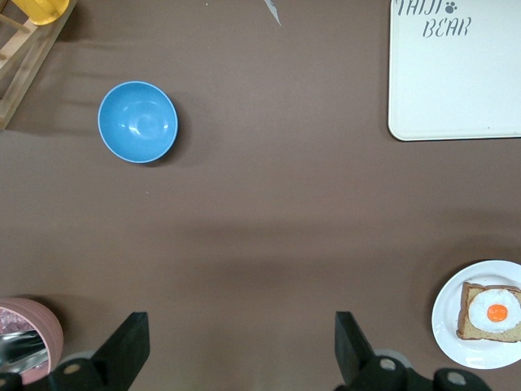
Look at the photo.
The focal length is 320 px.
Question: Is it true that the blue round bowl at (136, 114) is anywhere but the left half of the image?
Answer: no

Question: If each half of the frame held a separate inventory, which half's inventory, right or left, would be missing the pink container at (35, 313)?
Answer: right

